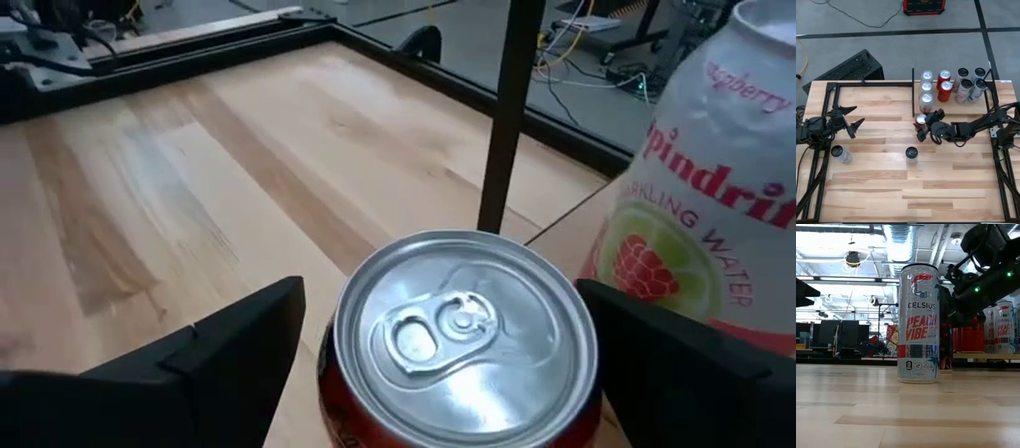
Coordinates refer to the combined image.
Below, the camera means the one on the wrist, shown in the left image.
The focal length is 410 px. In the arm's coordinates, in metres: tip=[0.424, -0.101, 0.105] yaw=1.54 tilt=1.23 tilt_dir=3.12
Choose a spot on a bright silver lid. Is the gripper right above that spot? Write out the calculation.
Bright silver lid: at (462, 336)
Spot straight below the gripper: (441, 294)
Error right in the picture ~ 0.003 m
Error up in the picture ~ -0.021 m
Picture right, in the arm's axes = (cos(yaw), sin(yaw)) = (cos(1.54), sin(1.54)) = (0.031, 1.000)
Picture up, in the arm's axes = (-sin(yaw), cos(yaw)) = (-1.000, 0.031)
Move = error right * picture right + error up * picture up = 0.003 * (0.031, 1.000) + (-0.021) * (-1.000, 0.031) = (0.021, 0.002) m
New position = tip + move = (0.424, -0.101) + (0.021, 0.002) = (0.445, -0.099) m
Distance to move = sqrt(0.021**2 + 0.002**2) = 0.021 m
Lined up (within 0.02 m)? 0.021 >= 0.02, so no
